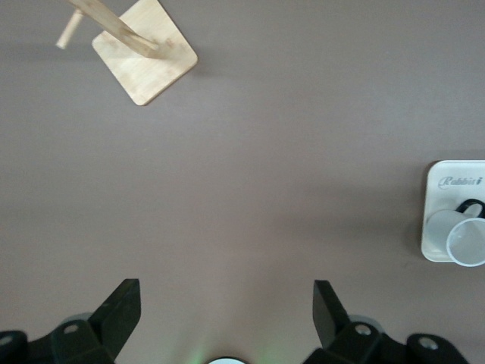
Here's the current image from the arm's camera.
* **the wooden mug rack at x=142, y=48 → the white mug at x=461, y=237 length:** 72 cm
